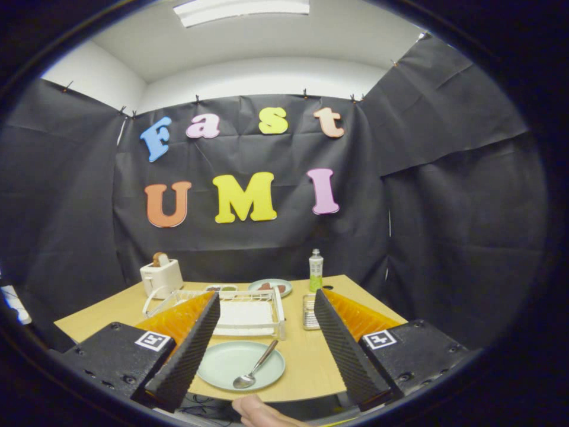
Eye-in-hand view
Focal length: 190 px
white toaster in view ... yes
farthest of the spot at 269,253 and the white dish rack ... the spot at 269,253
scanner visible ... no
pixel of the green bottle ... 316,270
